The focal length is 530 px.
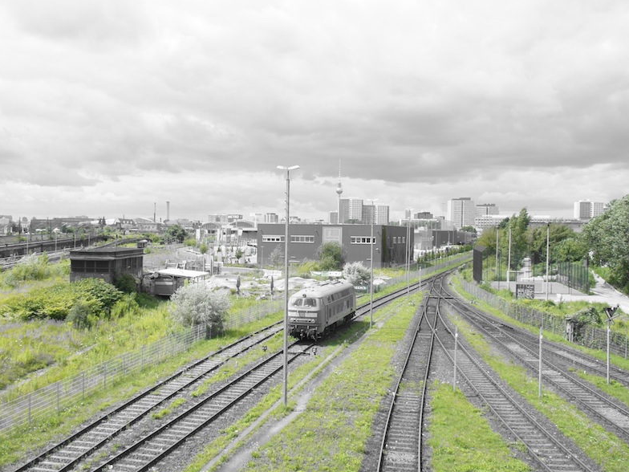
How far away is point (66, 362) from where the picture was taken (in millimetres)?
26307

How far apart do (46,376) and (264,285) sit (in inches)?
1594

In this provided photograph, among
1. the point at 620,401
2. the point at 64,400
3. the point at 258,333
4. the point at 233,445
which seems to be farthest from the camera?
the point at 258,333

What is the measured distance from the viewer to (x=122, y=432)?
16682 millimetres

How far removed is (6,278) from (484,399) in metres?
48.0

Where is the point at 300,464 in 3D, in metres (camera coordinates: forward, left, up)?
(14.72, 0.42, -6.40)

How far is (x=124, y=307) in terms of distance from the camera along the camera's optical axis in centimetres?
3971

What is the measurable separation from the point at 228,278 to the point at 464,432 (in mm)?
51091

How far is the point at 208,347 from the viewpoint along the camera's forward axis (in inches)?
1180

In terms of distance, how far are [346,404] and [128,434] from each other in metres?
8.13

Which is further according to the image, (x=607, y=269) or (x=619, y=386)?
(x=607, y=269)

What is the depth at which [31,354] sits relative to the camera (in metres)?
26.5

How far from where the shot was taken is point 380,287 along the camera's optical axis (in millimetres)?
70135

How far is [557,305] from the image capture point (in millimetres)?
51739

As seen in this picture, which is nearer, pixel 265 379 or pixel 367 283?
pixel 265 379

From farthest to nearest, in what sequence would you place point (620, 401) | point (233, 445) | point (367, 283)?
point (367, 283)
point (620, 401)
point (233, 445)

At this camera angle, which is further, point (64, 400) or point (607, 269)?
point (607, 269)

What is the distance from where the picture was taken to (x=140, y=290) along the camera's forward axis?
47404 millimetres

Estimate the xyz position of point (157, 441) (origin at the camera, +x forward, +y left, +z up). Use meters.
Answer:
(16.08, 4.93, -6.45)

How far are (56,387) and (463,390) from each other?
55.5 ft

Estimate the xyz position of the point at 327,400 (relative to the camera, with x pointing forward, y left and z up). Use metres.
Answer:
(20.86, -0.48, -6.47)

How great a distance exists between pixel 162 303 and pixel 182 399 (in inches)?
1038

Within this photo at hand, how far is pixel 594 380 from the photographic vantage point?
2690 cm
